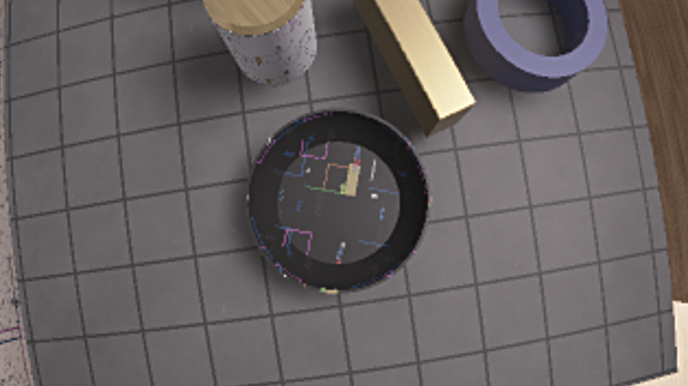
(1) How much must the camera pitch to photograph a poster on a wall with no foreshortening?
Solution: 85 deg
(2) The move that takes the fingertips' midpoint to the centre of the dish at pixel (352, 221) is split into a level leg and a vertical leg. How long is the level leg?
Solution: 8 cm
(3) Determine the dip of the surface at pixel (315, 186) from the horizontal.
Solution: 0 deg
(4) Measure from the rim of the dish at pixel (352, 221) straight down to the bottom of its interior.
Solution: 3 cm
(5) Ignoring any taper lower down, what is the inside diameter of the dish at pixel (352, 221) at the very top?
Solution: 13 cm
